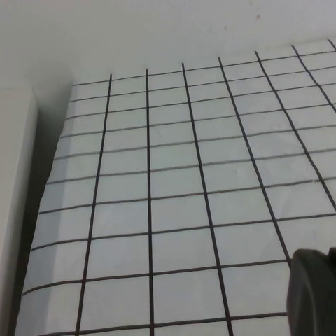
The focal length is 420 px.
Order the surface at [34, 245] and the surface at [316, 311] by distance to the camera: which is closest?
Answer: the surface at [316, 311]
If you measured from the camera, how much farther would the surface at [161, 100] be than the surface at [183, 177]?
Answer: 0.117 metres
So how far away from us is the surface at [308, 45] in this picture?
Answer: 0.570 metres
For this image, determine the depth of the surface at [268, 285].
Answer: 0.290 metres
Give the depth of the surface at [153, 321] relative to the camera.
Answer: 0.277 metres
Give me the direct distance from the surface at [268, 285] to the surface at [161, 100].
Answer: 0.280 metres
